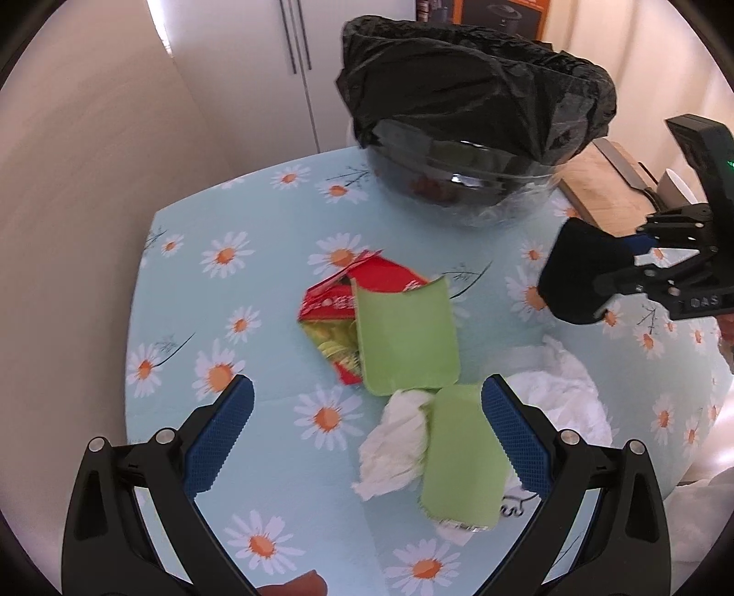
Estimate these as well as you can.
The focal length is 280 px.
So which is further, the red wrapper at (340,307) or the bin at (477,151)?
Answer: The red wrapper, by depth.
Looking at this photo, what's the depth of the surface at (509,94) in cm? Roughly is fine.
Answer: Close to 12 cm.
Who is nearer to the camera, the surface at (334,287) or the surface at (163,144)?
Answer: The surface at (334,287), I think.
